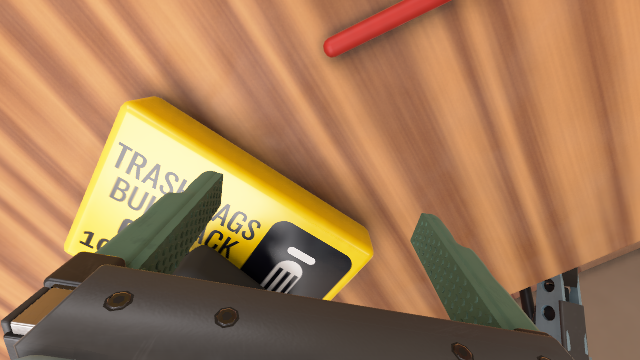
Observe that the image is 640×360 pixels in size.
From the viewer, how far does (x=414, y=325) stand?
62 mm

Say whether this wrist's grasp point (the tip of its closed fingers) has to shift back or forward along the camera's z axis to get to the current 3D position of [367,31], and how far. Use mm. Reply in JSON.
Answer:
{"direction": "forward", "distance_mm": 68}

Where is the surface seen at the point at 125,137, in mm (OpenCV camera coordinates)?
(-158, -34, 219)

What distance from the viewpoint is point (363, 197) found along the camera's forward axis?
0.296 m

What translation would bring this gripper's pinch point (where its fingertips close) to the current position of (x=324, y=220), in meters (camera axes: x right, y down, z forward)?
(0.003, 0.022, 0.104)

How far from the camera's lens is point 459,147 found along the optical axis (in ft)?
0.900

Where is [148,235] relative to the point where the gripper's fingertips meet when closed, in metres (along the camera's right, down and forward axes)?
(-0.057, 0.002, -0.064)

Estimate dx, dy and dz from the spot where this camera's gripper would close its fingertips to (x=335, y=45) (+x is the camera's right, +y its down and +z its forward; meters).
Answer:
(0.012, -0.128, 0.072)

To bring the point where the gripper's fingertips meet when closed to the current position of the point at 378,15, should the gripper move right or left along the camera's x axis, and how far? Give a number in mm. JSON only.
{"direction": "right", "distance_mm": 46}

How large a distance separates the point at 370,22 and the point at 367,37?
1.1 cm

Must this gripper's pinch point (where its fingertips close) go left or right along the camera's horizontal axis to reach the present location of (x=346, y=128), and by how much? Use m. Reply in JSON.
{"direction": "right", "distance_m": 0.025}

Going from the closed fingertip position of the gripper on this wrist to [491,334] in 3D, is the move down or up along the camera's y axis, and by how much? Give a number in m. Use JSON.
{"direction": "down", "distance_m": 0.021}

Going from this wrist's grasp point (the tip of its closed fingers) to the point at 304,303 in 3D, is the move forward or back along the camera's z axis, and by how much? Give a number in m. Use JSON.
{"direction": "back", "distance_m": 0.091}

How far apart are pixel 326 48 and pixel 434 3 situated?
9.1 centimetres

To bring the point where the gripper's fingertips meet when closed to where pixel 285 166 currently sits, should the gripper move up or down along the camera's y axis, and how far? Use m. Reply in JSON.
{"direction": "up", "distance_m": 0.030}

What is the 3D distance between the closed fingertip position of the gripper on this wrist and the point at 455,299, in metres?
0.076

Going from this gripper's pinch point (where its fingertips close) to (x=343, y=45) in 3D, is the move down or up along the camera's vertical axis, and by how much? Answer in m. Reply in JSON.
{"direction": "up", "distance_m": 0.128}

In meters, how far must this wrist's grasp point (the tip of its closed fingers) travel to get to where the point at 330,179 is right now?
0.138

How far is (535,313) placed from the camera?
2.322 ft
